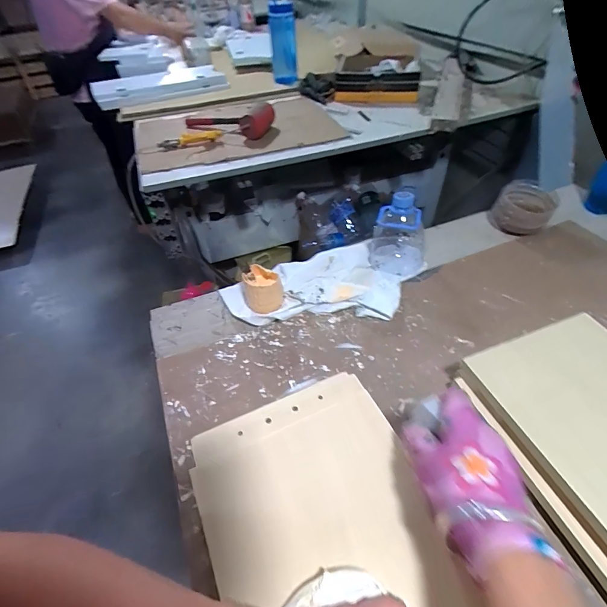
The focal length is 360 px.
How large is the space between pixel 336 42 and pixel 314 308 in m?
1.61

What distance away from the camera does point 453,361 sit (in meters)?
0.51

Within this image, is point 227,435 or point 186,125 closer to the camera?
point 227,435

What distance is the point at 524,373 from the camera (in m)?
0.45

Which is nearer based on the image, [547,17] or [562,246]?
[562,246]

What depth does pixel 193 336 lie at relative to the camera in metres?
0.56

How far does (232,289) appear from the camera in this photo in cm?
62.7

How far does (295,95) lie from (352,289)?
119.8 cm

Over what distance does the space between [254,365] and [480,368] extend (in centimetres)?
30.1

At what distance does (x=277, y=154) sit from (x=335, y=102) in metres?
0.47

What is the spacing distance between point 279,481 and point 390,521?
0.10 metres

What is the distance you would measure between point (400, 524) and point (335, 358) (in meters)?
0.24

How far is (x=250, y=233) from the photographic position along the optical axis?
160.1cm

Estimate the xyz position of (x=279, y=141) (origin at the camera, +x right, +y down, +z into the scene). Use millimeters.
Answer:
(-77, -520, 1146)

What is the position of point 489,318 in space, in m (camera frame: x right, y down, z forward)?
(0.293, 0.023, 0.563)

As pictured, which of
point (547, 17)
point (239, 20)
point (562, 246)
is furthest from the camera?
point (239, 20)

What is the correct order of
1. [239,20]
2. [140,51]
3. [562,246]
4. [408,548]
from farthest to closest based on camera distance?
[239,20] > [140,51] > [562,246] > [408,548]

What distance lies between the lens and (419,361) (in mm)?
511

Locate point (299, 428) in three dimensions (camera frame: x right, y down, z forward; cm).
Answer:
(-0.4, 12.8, 36.5)

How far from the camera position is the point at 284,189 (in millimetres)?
1538

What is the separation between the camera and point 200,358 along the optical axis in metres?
0.53

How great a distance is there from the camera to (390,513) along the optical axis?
1.005ft
